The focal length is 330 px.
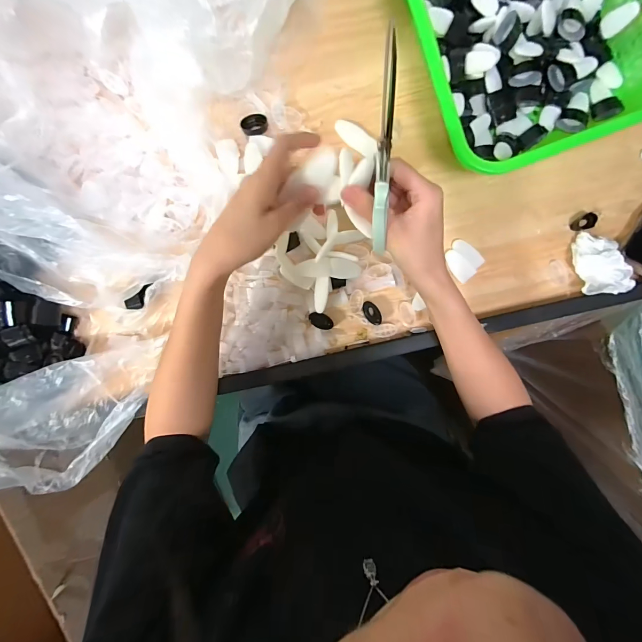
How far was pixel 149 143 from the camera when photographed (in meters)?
0.415

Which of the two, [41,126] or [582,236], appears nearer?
[41,126]

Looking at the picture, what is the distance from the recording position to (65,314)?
1.380 ft

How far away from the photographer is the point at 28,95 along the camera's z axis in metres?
0.363

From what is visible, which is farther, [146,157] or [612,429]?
[612,429]

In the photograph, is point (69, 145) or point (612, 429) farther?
point (612, 429)

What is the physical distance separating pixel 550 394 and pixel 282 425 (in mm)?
568

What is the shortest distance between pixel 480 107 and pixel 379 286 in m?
0.257

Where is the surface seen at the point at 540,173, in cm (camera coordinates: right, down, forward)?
(29.2, -19.6, 43.9)

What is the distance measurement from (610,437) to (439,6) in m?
0.685

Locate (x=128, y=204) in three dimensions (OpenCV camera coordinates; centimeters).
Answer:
(-23.5, -14.2, 40.5)

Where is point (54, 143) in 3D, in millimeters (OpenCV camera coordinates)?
(-323, -214, 399)

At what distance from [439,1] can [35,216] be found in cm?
52.0

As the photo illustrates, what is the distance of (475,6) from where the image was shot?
0.380 meters

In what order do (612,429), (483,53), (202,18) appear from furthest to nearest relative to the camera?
(612,429), (483,53), (202,18)

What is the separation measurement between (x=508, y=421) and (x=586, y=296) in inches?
7.84

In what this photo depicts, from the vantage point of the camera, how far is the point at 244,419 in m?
0.541

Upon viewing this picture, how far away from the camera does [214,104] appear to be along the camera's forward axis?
42.2cm

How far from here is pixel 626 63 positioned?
403 millimetres

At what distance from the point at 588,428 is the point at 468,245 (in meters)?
0.451

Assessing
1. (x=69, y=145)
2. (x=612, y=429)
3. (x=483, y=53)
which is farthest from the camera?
(x=612, y=429)

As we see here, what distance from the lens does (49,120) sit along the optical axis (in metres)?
0.384

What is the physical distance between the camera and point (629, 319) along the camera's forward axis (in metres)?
0.521
